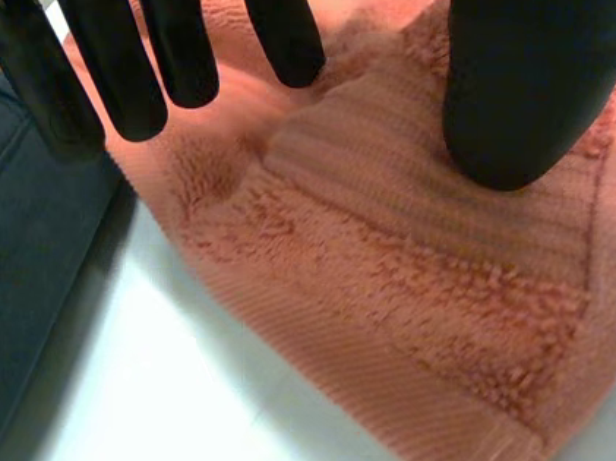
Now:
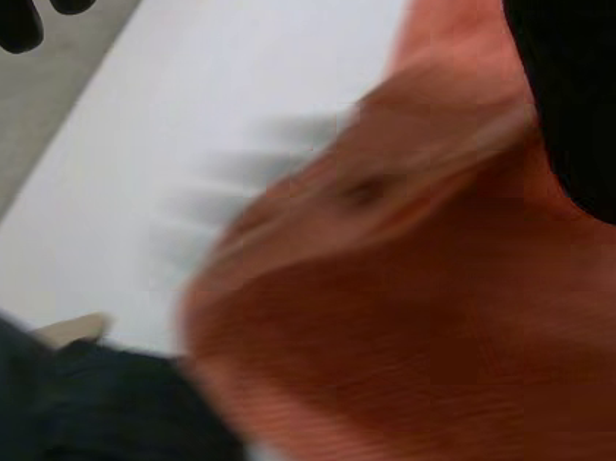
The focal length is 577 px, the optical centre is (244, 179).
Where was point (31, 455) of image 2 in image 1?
out of view
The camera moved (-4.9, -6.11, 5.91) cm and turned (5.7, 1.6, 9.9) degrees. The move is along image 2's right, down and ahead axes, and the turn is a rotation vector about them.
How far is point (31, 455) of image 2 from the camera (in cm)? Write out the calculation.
In image 1: out of view, so can't triangulate
Depth ≈ 13.9 cm
